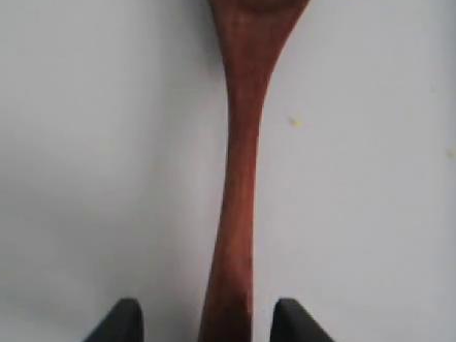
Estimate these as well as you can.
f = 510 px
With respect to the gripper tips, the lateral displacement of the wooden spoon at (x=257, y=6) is 1.4cm right.
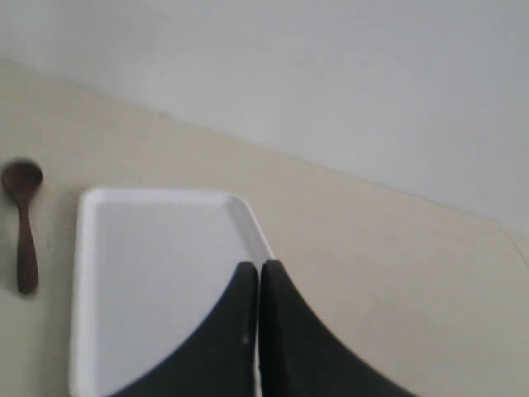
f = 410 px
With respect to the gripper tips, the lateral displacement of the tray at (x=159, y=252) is 10.4cm left.
